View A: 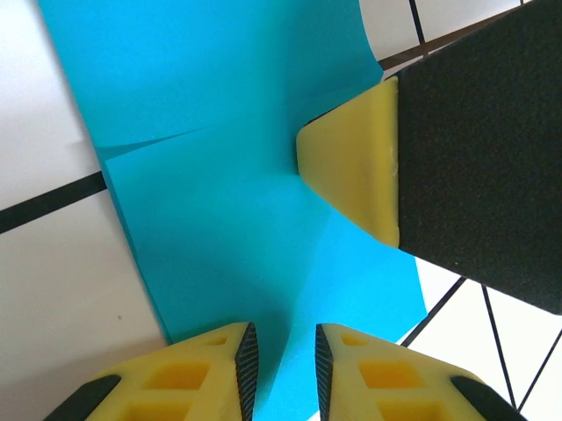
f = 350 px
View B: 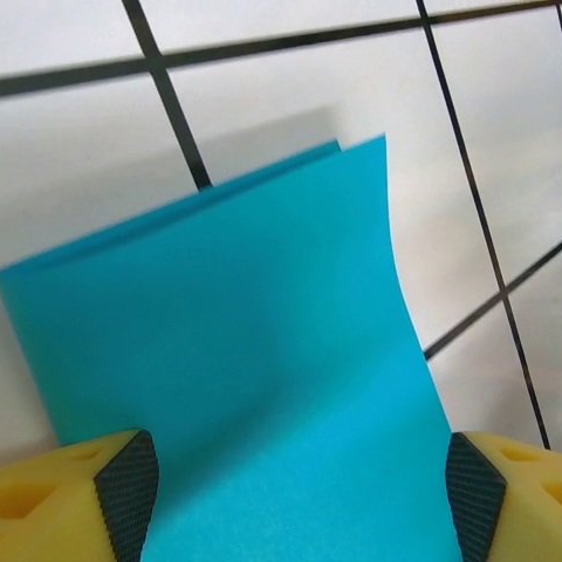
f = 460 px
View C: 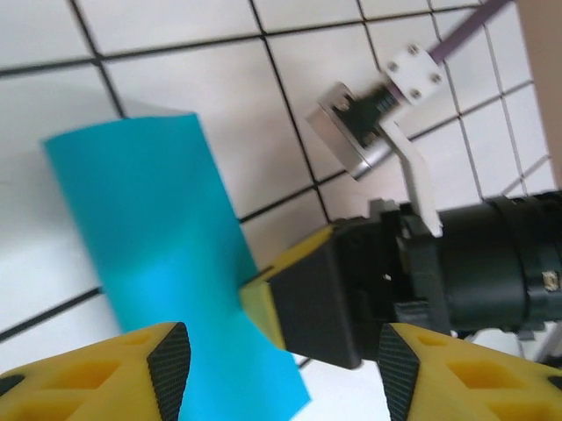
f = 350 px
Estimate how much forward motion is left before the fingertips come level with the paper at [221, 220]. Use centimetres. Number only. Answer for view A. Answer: 1.1
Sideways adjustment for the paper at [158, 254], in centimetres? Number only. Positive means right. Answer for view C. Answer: -5.9
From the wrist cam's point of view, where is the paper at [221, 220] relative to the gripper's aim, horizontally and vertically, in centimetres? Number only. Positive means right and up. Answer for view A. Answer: -1.7, +3.0
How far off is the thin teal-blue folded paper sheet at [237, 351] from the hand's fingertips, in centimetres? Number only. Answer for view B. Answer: 2.8
